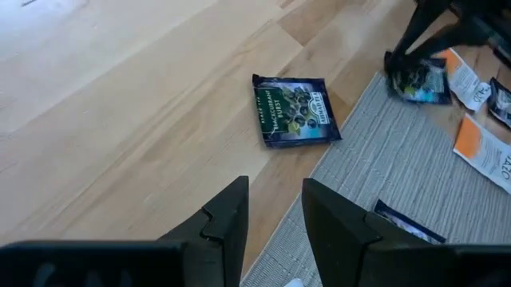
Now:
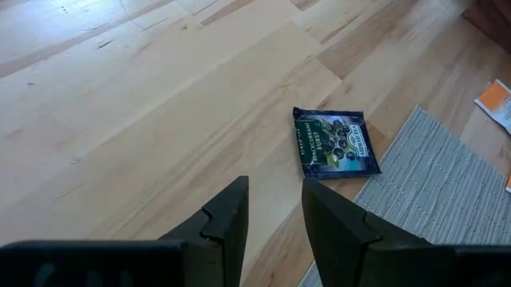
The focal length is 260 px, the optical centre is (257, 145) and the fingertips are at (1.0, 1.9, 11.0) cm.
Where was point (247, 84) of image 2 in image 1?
[202, 50]
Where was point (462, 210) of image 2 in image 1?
[415, 172]
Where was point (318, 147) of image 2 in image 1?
[279, 115]
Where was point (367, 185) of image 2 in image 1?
[328, 151]
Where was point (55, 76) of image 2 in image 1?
out of view
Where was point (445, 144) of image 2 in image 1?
[402, 110]
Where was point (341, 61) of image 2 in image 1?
[302, 27]
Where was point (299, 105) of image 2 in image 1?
[258, 72]
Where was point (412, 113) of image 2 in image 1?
[372, 80]
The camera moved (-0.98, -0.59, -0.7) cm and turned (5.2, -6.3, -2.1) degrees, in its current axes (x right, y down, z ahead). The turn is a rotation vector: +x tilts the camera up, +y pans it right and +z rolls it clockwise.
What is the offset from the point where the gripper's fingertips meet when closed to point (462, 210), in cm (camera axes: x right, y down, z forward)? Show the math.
Match in image 1: (415, 172)
Lens distortion: small
Corrected for the turn = (415, 172) rotated by (-5.2, 6.3, 2.1) degrees = (458, 206)
Disparity in x = 458 - 462 = -4 px, too small to triangulate
Depth by eye ~ 23.5 cm
Right of the camera ~ 18.9 cm
Down from the camera ~ 6.0 cm
Offset = (right, down, depth) - fingertips = (18.9, 6.0, 23.5) - (1.0, 1.9, 11.0) = (17.9, 4.1, 12.5) cm
Between the fingers? no
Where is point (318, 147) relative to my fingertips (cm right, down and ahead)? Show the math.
Match in image 1: (279, 115)
Lens distortion: small
Corrected for the turn = (279, 115) rotated by (-5.2, 6.3, 2.1) degrees = (309, 140)
Disparity in x = 309 - 318 = -9 px, too small to triangulate
Depth by eye ~ 22.2 cm
Right of the camera = (x - centre x) * depth / focal length = (318 - 257) * 22.2 / 260 = 5.2 cm
Down from the camera = (y - centre y) * depth / focal length = (147 - 145) * 22.2 / 260 = 0.2 cm
Offset = (right, down, depth) - fingertips = (5.2, 0.2, 22.2) - (1.0, 1.9, 11.0) = (4.2, -1.7, 11.2) cm
Between the fingers? no
